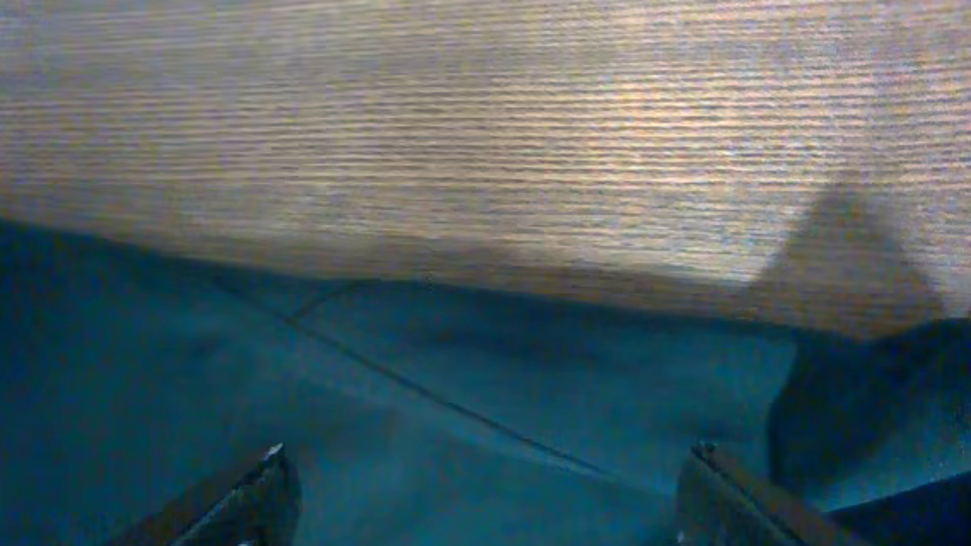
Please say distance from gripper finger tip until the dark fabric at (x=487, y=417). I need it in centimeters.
6.9cm
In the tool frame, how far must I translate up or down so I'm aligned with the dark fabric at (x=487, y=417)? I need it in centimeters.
down by 3.6cm
